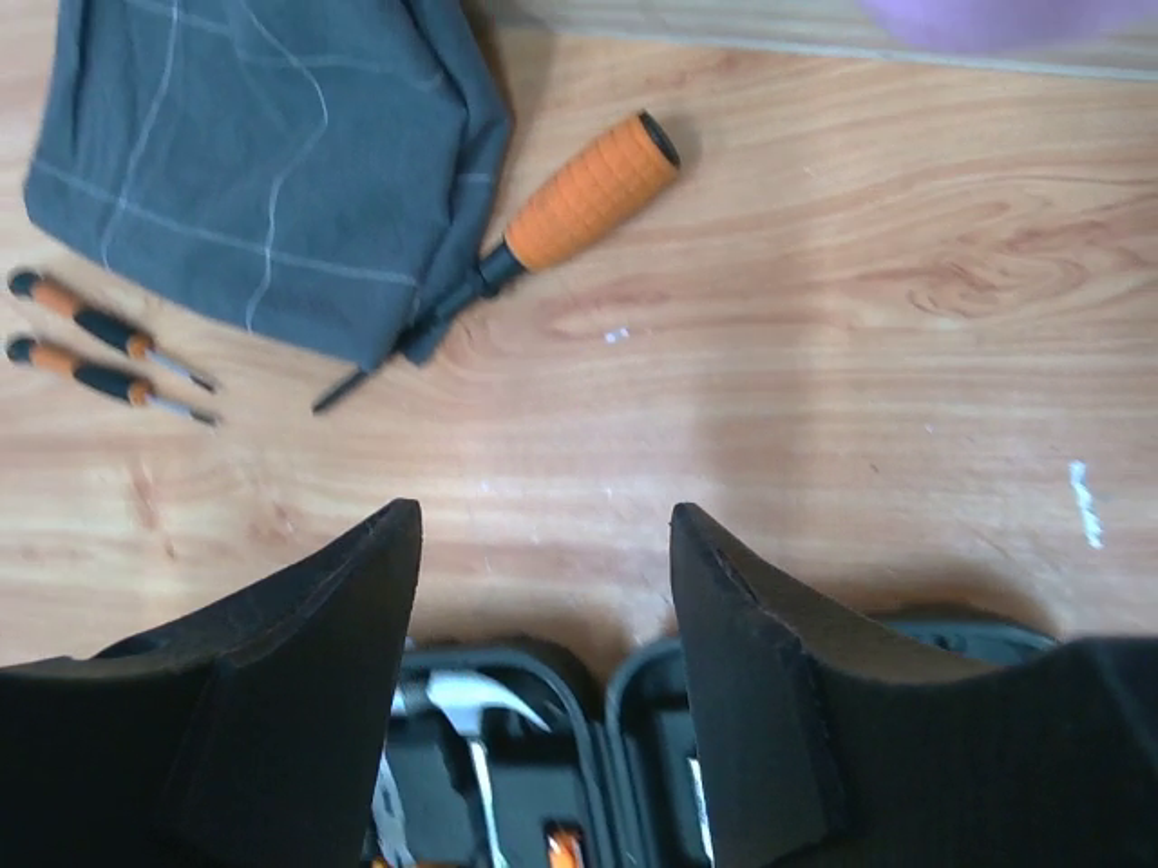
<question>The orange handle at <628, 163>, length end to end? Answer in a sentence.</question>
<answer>It's 63 mm long.</answer>
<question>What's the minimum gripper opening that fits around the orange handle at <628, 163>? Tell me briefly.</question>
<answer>26 mm or so.</answer>
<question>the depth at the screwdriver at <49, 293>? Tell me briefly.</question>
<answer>359 mm or so.</answer>
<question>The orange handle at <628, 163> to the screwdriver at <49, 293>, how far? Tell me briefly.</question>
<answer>Looks like 317 mm.</answer>
